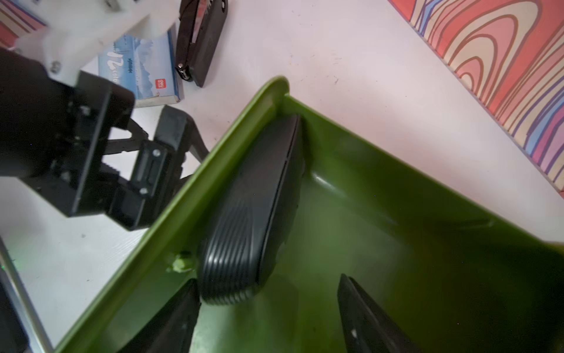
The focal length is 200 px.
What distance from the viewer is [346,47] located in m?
0.35

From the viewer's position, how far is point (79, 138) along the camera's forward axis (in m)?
0.10

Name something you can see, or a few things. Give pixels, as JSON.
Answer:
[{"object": "drawer", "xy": [397, 214]}, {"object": "black mouse", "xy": [250, 199]}]

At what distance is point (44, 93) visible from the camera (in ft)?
0.30

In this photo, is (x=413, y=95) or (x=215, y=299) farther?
(x=413, y=95)

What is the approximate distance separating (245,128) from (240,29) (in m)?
0.31

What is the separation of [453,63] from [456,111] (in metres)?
0.11

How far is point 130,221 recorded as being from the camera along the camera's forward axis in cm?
10.8

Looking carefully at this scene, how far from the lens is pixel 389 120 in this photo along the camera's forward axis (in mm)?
332

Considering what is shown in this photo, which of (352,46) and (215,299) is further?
(352,46)

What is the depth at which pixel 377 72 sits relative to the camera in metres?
0.35

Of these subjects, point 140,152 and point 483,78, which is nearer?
point 140,152

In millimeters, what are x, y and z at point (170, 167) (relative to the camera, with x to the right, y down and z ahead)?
(-60, -5, 115)

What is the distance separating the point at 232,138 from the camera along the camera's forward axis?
0.364ft

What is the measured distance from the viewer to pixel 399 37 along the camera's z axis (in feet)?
1.23

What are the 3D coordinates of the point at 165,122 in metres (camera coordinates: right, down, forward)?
(-0.063, -0.029, 0.116)

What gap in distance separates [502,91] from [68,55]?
1.916ft

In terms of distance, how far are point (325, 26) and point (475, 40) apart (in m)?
0.27
